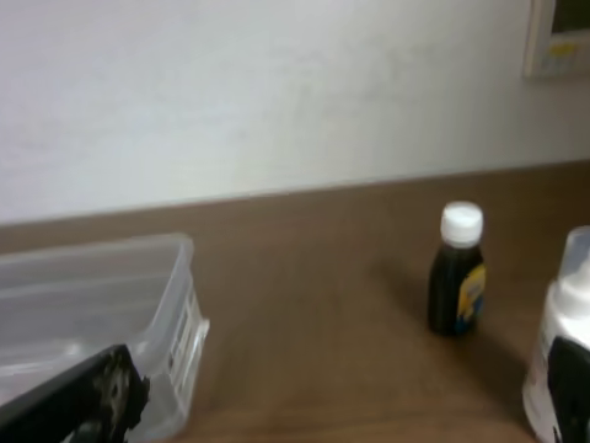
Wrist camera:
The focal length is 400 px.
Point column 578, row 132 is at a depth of 23.2 inches.
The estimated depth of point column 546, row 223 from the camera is 18.4 inches.
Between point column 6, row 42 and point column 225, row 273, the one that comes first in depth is point column 225, row 273.
